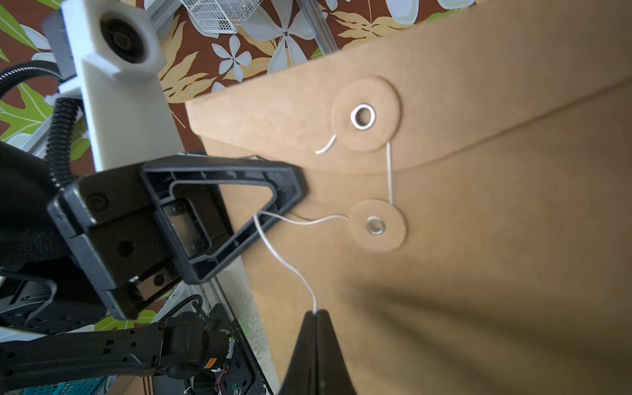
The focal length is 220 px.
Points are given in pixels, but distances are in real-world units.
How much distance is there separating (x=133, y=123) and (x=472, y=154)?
159mm

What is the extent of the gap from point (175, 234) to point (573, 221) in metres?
0.15

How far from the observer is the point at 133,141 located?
12.1cm

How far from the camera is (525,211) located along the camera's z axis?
0.07 meters

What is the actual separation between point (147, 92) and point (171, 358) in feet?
1.33

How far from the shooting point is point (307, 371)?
2.51 inches

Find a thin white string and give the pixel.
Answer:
[284, 263]

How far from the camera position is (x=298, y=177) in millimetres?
95

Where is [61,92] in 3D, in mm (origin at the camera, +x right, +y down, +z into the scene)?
(-140, -54, 122)

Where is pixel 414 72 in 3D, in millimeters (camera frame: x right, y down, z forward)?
(30, -35, 67)

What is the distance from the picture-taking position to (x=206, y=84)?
0.56 meters

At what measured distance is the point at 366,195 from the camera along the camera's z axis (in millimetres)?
89

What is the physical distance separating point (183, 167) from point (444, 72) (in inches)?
4.21

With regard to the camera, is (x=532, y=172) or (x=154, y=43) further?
(x=154, y=43)

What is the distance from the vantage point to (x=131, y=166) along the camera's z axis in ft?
0.34

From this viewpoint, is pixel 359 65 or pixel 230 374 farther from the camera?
pixel 230 374

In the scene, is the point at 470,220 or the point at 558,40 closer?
the point at 558,40

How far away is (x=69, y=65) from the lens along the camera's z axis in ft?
0.37
